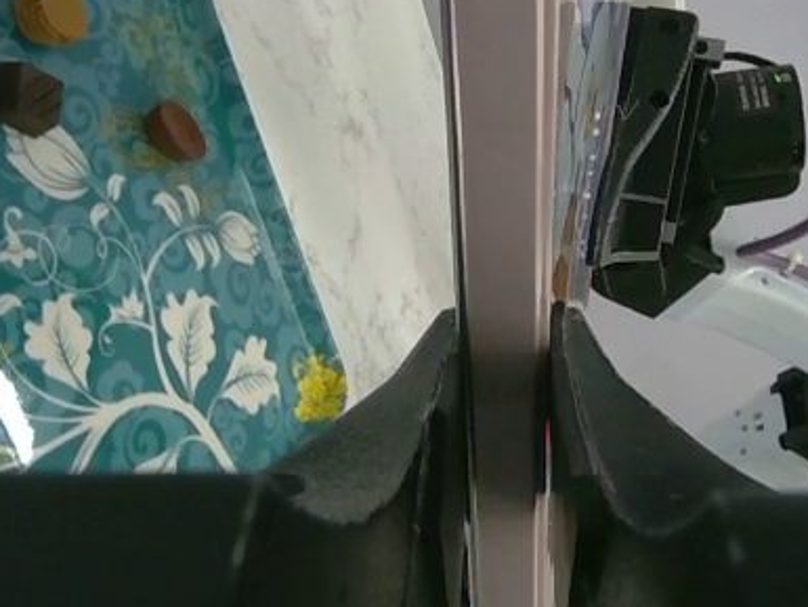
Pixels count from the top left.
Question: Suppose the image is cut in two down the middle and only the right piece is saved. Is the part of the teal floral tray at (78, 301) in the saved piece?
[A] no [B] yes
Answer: A

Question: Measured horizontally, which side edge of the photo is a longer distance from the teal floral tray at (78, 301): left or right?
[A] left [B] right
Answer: B

